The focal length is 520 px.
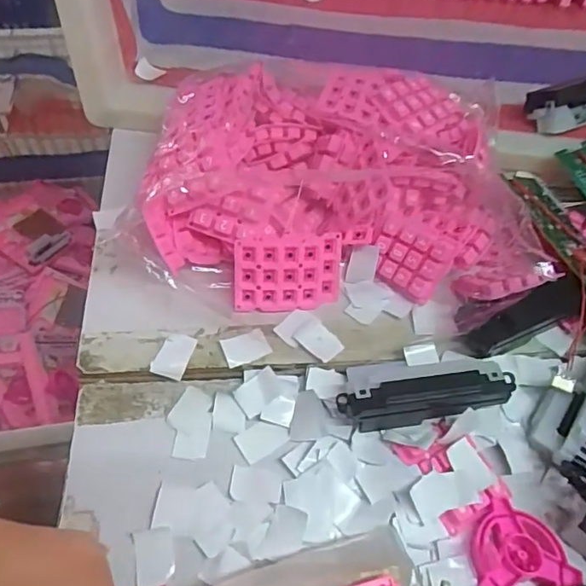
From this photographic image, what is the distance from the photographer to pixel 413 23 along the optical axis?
0.586 metres

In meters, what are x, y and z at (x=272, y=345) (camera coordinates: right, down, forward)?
(-0.014, 0.035, 0.351)

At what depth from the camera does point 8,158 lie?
1.195 metres

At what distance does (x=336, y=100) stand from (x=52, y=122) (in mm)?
943

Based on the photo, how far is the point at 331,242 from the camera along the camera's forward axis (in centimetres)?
36.5

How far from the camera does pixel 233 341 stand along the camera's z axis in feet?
1.140

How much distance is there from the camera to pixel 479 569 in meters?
0.287

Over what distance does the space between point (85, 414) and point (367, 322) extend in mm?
194

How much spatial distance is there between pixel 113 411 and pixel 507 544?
0.799ft

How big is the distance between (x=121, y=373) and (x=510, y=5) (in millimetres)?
615

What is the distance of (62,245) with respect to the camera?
1068 millimetres

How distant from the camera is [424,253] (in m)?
0.369

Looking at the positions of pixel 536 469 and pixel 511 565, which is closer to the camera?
pixel 511 565

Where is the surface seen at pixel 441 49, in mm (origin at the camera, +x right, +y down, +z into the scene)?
(165, -271, 574)

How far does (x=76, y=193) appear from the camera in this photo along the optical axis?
1.222m

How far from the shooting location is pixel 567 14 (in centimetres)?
63.1

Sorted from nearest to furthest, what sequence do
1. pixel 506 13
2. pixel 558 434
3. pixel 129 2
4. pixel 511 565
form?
pixel 511 565 → pixel 558 434 → pixel 129 2 → pixel 506 13

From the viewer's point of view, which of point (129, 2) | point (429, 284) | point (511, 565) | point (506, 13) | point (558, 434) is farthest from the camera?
point (506, 13)

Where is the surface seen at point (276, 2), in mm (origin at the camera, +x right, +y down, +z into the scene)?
(-19, -338, 597)

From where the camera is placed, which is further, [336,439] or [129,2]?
[129,2]

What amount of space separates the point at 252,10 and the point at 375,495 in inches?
20.33

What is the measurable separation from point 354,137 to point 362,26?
0.911ft

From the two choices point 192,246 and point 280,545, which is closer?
point 280,545
